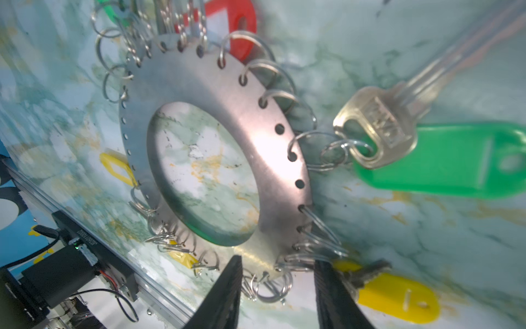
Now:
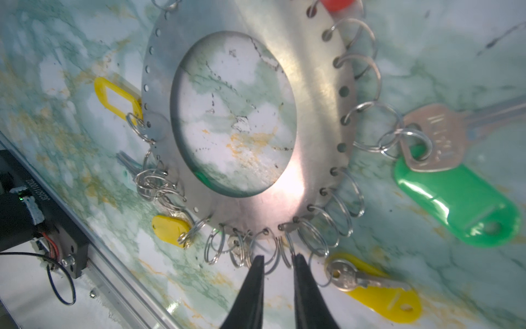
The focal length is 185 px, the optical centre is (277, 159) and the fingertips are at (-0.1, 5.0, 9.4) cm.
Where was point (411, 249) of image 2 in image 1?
[378, 240]
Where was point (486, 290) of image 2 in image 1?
[468, 271]
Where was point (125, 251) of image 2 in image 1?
[157, 275]
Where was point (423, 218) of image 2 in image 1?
[378, 208]
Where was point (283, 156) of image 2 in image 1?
[237, 173]
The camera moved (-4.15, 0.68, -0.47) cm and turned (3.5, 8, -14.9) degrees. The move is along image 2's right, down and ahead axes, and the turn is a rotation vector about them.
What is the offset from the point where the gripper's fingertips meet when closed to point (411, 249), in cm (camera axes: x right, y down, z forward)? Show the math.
Match in image 1: (378, 240)
Lens distortion: small
Corrected for the turn = (378, 240) rotated by (-3.5, -8, 14.9) degrees = (325, 268)
Disparity in x = 325 − 411 = -86 px
Pixels from centre = 325 − 277 = 48 px
Depth = (focal length × move right − pixels from centre × move ahead) ÷ disparity = (185 × (-4.15) − 48 × (-0.47)) ÷ (-86) = (-767.75 − (-22.56)) ÷ (-86) = -745.19 ÷ (-86) = 8.7 cm
Right of the camera ≈ 6.3 cm
Down from the camera ≈ 3.9 cm
From the fingertips = (right, down, depth) − fingertips = (6.3, 3.9, 8.7) − (-0.1, 5.0, 9.4) = (6.4, -1.1, -0.7) cm
Between the fingers? no
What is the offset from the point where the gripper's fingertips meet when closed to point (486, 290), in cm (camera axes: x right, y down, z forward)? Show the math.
Match in image 1: (468, 271)
Lens distortion: small
Corrected for the turn = (468, 271) rotated by (-3.5, -8, 14.9) degrees = (396, 313)
Disparity in x = 396 − 486 = -90 px
Pixels from centre = 396 − 277 = 119 px
Depth = (focal length × move right − pixels from centre × move ahead) ÷ disparity = (185 × (-4.15) − 119 × (-0.47)) ÷ (-90) = (-767.75 − (-55.93)) ÷ (-90) = -711.82 ÷ (-90) = 7.9 cm
Right of the camera ≈ 9.0 cm
Down from the camera ≈ 5.3 cm
From the fingertips = (right, down, depth) − fingertips = (9.0, 5.3, 7.9) − (-0.1, 5.0, 9.4) = (9.1, 0.3, -1.5) cm
Between the fingers? no
